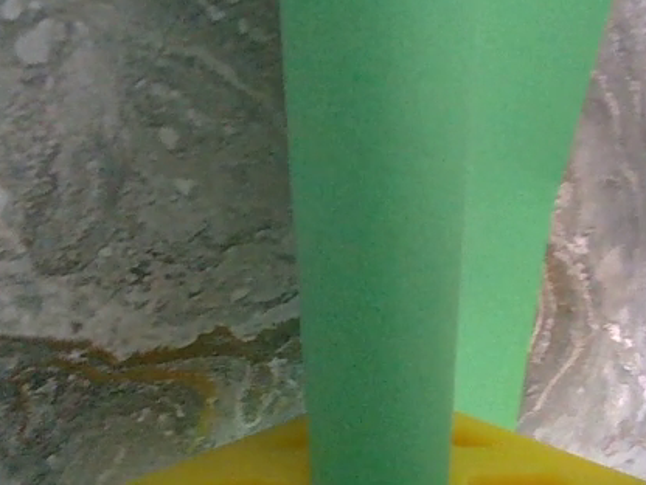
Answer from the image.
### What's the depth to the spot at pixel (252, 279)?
~9.3 centimeters

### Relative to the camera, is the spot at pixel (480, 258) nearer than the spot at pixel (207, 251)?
No

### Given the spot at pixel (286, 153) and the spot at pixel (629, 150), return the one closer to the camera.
The spot at pixel (286, 153)

